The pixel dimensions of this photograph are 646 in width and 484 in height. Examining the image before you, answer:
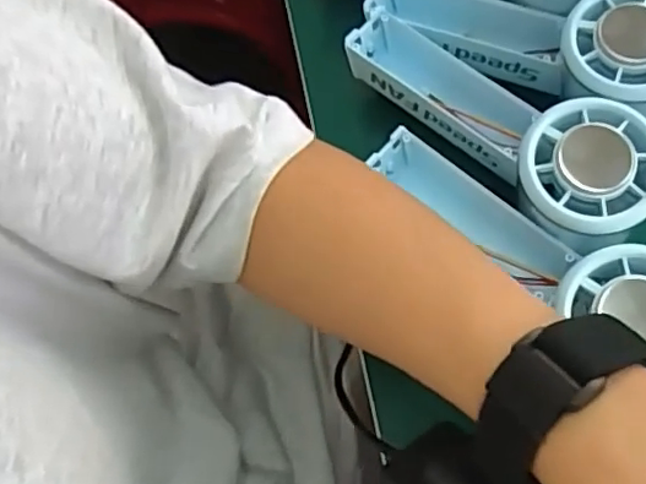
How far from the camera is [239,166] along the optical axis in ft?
0.839

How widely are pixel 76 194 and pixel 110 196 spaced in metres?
0.011

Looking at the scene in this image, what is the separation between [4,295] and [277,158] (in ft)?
0.334

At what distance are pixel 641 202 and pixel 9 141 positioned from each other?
0.206 meters

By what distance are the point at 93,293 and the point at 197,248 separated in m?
0.048

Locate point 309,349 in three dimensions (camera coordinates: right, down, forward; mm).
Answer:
(-6, 70, 463)

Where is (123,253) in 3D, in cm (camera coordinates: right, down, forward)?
(-6.4, 0.4, 25.2)

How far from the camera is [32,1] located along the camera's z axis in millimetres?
239

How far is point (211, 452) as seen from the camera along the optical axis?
1.132 ft

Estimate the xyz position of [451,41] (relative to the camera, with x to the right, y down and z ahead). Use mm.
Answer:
(60, -93, 312)

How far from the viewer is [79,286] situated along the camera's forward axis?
0.280 metres

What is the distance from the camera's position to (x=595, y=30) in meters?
0.272

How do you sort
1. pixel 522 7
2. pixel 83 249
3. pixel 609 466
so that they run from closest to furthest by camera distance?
pixel 609 466 < pixel 83 249 < pixel 522 7

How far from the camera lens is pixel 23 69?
0.221 meters

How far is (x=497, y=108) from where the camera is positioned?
0.980ft

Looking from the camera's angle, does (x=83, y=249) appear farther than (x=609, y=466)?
Yes

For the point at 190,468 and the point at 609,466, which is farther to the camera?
the point at 190,468

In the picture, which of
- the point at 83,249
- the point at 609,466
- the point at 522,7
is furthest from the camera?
the point at 522,7

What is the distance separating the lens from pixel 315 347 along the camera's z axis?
46.3cm

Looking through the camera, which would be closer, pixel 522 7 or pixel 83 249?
pixel 83 249

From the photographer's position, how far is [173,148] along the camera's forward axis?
243 millimetres

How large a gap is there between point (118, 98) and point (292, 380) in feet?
0.845

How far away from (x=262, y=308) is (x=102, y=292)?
0.182 meters
